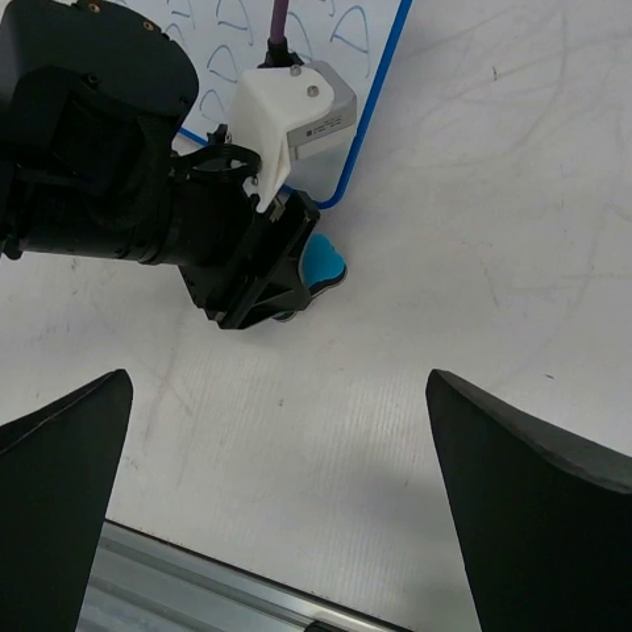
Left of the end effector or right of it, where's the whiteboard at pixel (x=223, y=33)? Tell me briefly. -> Left, judging by the image.
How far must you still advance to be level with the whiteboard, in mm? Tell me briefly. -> About 369 mm along the axis.
